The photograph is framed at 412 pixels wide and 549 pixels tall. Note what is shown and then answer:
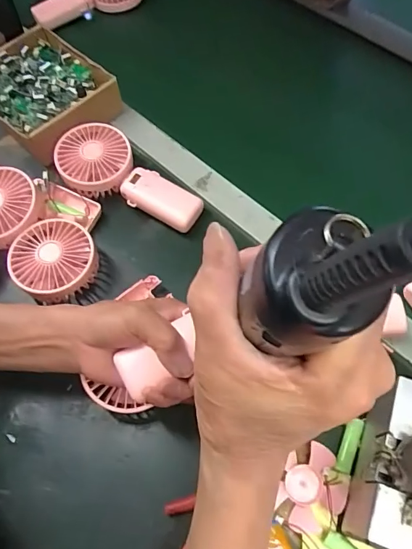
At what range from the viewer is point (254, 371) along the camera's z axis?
16.6 centimetres

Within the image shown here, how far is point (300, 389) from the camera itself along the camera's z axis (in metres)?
0.162

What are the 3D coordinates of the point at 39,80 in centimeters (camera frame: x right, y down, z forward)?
(-21.0, -24.4, 53.9)

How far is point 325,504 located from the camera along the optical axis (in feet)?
1.218

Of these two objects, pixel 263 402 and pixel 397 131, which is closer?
pixel 263 402

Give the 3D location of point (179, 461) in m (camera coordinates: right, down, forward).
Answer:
(-0.024, 0.174, 0.397)

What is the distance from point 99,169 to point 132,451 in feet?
1.029

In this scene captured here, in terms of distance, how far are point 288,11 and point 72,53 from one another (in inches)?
14.08

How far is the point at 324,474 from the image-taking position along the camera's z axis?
377mm

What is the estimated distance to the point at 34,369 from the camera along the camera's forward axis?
369 mm

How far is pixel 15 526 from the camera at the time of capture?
371 mm

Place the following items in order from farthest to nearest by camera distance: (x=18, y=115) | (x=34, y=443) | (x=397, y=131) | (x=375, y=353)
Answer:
(x=397, y=131) → (x=18, y=115) → (x=34, y=443) → (x=375, y=353)

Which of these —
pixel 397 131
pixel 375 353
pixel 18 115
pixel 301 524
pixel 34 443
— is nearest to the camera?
pixel 375 353

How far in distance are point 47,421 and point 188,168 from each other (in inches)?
12.76

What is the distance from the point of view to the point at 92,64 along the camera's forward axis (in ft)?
1.824

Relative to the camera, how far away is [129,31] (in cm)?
72.9

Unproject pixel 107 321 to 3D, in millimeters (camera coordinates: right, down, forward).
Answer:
(-76, 36, 330)

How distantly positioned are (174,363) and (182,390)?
0.022 meters

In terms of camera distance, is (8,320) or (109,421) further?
(109,421)

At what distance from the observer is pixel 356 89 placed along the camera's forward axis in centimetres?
66.4

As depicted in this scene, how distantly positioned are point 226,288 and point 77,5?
716mm

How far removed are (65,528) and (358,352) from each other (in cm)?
34.1
